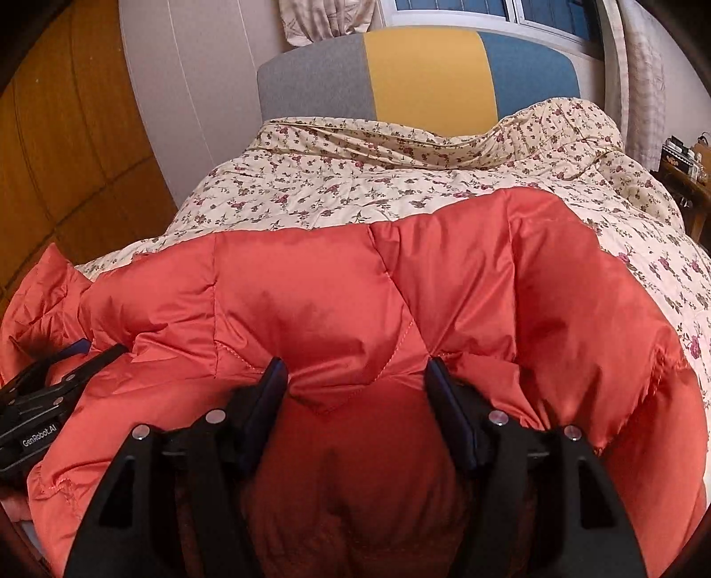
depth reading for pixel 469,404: 3 in
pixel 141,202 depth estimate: 44 in
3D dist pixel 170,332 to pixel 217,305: 1 in
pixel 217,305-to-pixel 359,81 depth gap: 20 in
